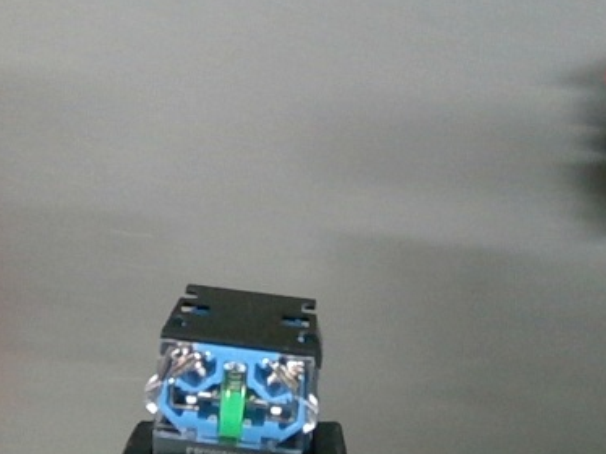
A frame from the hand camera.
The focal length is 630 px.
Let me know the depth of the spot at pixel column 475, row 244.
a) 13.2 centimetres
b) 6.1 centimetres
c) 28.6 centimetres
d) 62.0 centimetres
c
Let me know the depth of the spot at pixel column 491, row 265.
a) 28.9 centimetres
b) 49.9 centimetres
a
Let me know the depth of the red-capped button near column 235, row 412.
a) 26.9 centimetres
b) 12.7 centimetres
b
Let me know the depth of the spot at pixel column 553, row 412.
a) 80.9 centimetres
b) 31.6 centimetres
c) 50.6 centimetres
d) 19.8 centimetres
b
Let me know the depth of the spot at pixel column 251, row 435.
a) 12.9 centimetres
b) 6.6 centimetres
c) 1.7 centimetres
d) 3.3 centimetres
a
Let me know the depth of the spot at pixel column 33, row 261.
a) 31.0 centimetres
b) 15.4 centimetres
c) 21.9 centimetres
a
